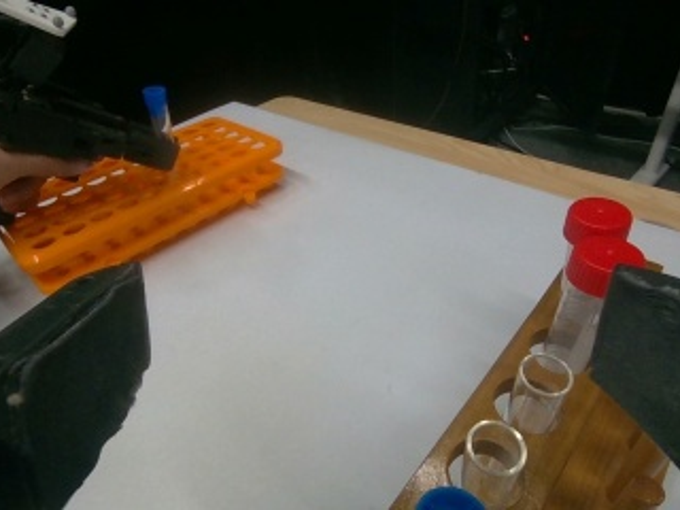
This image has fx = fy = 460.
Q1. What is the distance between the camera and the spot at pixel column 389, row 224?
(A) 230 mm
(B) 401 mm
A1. B

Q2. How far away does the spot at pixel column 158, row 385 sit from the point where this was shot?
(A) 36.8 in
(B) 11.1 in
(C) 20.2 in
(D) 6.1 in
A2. B

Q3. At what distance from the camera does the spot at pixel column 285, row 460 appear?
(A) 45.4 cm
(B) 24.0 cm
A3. B

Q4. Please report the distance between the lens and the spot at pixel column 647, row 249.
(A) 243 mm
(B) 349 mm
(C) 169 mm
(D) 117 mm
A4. B

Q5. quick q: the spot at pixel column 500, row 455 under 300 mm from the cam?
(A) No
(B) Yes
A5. B

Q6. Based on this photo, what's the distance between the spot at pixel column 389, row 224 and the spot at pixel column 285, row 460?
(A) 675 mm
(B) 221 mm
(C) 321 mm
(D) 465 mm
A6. B

